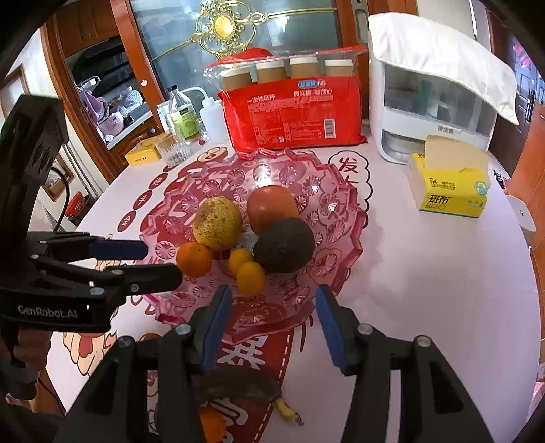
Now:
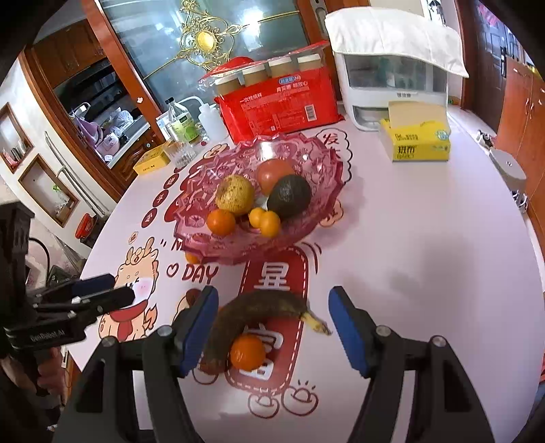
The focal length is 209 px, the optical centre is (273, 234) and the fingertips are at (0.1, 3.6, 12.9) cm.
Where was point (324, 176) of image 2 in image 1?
[336, 222]
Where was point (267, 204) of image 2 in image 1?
[254, 248]
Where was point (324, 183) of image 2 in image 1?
[334, 233]
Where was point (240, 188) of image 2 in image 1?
[224, 219]
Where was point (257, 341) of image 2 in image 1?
[217, 415]
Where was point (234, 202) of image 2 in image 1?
[213, 236]
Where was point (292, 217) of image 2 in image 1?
[282, 272]
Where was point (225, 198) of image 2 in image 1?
[202, 229]
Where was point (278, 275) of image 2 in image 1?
[253, 343]
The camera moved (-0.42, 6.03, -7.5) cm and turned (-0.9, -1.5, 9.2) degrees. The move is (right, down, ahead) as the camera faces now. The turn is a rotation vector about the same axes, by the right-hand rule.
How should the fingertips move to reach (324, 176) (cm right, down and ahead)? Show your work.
In image 1: (336, 222)
Lens distortion: too large to triangulate
Depth ≈ 29.7 cm
Right of the camera ≈ 7.7 cm
Down from the camera ≈ -8.7 cm
From the fingertips = (right, down, depth) - fingertips = (7.7, -8.7, 29.7) - (0.1, 3.6, 12.9) = (7.6, -12.3, 16.8) cm
Would closing now pinch that exact spot? no
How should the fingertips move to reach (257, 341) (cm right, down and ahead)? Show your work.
In image 1: (217, 415)
Lens distortion: too large to triangulate
Depth ≈ 21.0 cm
Right of the camera ≈ -1.8 cm
Down from the camera ≈ 11.9 cm
From the fingertips = (right, down, depth) - fingertips = (-1.8, 11.9, 21.0) - (0.1, 3.6, 12.9) = (-1.9, 8.3, 8.1) cm
Would closing now pinch that exact spot? no
